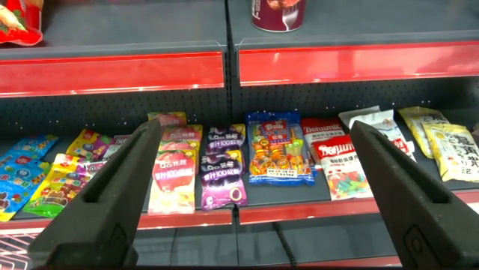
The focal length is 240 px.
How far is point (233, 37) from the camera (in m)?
0.283
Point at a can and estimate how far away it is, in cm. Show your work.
Location: (278, 14)
Endpoints: (252, 16), (303, 16)
Apparent span = 303 - 252 = 51 px
True span: about 6.0 cm
Depth = focal length * true span / apparent span = 240 * 6.0 / 51 = 28.2 cm
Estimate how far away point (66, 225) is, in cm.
7.1
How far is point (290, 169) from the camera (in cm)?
61.1
